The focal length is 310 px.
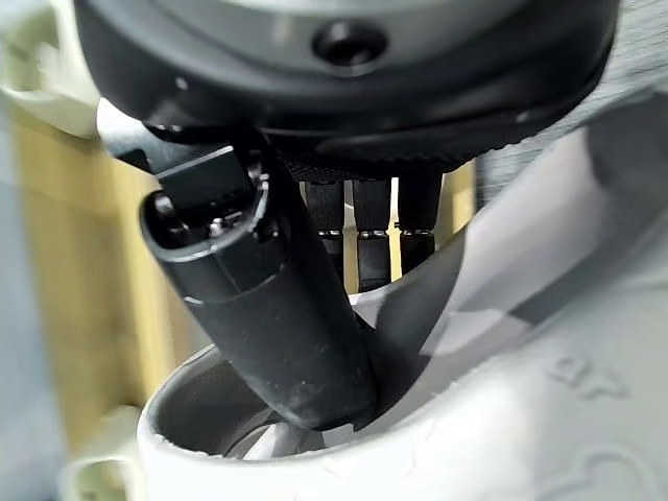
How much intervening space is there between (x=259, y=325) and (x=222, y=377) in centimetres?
4.7

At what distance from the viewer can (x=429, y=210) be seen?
0.15 metres

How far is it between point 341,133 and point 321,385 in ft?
0.21

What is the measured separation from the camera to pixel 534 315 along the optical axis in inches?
3.47

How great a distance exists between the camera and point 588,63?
0.165ft

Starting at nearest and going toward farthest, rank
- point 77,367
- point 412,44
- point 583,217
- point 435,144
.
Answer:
point 412,44 → point 435,144 → point 583,217 → point 77,367

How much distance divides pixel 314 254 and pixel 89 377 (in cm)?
48.7

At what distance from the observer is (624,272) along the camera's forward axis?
7.1 centimetres

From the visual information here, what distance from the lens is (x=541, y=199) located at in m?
0.11

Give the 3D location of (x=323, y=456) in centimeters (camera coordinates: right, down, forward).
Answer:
(-0.2, 4.3, 6.8)

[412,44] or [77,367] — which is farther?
[77,367]

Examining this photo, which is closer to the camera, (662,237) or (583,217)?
(662,237)

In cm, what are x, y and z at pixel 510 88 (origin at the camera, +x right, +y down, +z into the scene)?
(2.8, -2.7, 5.0)

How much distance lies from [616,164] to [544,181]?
0.02 m

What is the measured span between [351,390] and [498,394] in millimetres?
40

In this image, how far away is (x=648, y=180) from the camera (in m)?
0.09

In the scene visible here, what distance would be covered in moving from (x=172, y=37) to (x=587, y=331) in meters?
0.09

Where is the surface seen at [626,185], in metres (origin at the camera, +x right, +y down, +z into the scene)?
(0.088, -0.022, 0.093)

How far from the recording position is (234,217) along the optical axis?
62 millimetres

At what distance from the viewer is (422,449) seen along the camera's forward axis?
0.203ft

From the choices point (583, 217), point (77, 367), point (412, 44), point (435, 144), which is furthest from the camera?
point (77, 367)

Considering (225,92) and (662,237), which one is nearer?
(225,92)

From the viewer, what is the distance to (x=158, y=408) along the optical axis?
0.319ft
